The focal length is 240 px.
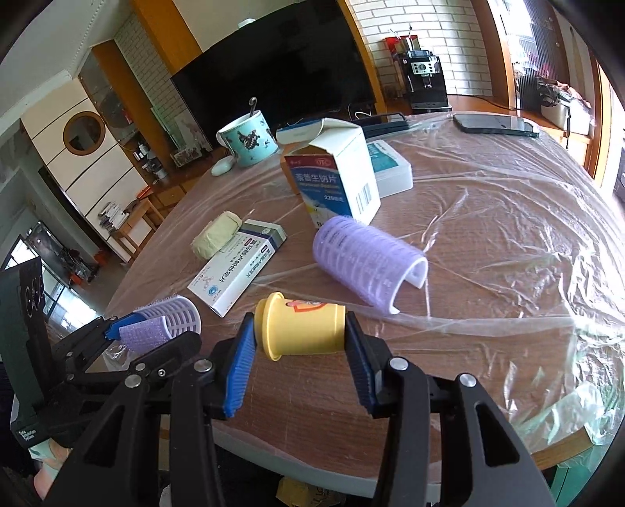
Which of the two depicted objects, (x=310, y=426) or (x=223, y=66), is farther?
(x=223, y=66)

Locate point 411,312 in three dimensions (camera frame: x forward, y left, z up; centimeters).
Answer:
(13.3, -6.7, -3.1)

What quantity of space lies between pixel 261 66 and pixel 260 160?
1175mm

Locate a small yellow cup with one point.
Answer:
(303, 325)

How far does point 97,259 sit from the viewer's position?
2.782 m

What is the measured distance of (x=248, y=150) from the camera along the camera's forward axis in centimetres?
37.0

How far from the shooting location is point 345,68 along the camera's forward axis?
96.6cm

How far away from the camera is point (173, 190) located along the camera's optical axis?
1.889 m

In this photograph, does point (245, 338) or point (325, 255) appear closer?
point (245, 338)

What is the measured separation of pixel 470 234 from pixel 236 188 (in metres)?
0.314

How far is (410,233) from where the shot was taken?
0.564 ft

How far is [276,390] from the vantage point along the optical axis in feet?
0.437

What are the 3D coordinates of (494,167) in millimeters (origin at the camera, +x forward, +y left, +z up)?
(178, -206, 101)

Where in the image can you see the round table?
(508, 234)

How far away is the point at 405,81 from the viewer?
2.917 ft

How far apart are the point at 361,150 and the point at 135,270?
36.5cm

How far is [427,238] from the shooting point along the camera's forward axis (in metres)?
0.162

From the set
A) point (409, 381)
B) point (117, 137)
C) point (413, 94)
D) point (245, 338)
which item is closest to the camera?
point (409, 381)

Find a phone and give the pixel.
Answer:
(496, 124)

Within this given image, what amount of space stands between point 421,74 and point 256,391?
4.487 ft
